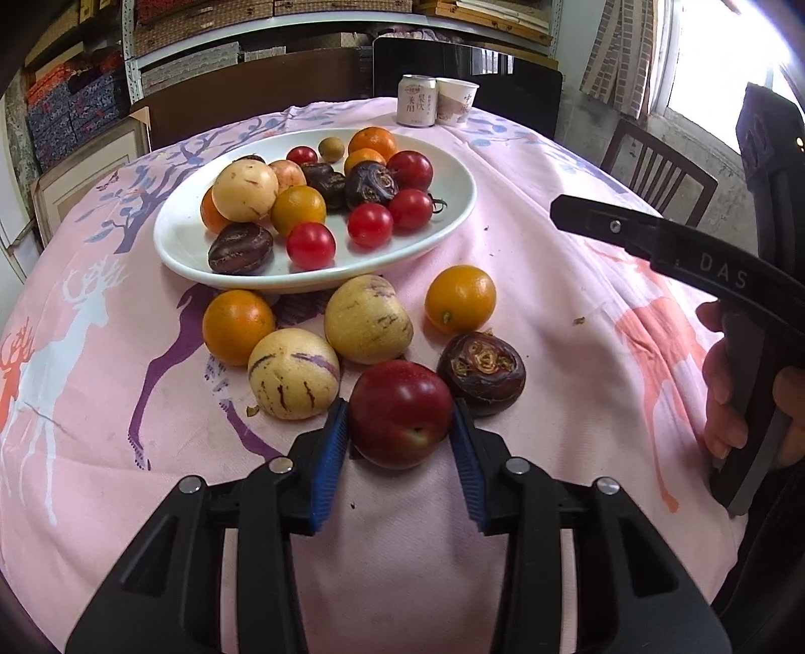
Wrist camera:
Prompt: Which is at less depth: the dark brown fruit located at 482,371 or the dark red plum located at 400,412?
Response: dark red plum

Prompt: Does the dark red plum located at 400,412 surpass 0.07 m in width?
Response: no

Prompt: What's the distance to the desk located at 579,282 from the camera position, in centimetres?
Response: 18.5

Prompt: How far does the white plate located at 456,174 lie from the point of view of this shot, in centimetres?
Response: 23.1

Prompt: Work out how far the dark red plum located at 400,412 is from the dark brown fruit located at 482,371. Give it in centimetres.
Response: 4.6

